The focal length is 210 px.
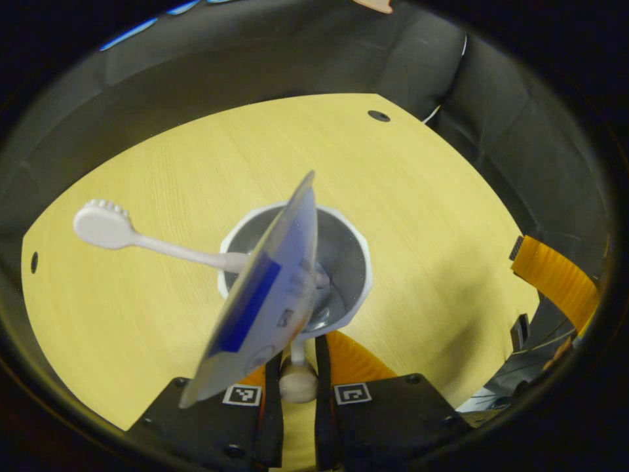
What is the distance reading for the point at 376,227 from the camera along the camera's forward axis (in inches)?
10.24

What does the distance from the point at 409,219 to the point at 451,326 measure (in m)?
0.186

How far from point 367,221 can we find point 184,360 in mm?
290

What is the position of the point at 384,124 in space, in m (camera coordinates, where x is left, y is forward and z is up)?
(-0.159, 0.378, 0.272)

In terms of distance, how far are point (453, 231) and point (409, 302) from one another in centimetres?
16.1

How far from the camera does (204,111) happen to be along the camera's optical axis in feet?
1.021

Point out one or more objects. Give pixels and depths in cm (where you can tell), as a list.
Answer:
- white toothbrush [109, 226]
- blue-and-white toothpaste tube [266, 301]
- white cup [344, 246]
- yellow wooden desktop [154, 164]: 25.4 cm

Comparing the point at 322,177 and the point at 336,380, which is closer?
the point at 336,380

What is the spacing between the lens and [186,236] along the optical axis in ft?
0.710

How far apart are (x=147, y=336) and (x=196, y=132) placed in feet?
1.235

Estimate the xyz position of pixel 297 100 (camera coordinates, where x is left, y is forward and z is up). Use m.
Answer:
(0.028, 0.372, 0.340)

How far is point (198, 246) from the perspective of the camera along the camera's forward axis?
215 millimetres

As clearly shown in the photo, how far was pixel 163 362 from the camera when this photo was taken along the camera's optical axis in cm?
14.6

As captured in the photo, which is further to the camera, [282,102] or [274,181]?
[282,102]

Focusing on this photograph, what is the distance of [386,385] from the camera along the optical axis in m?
0.067

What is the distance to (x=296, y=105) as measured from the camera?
36.2 centimetres

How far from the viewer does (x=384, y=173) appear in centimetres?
30.6

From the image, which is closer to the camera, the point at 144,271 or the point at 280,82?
the point at 144,271
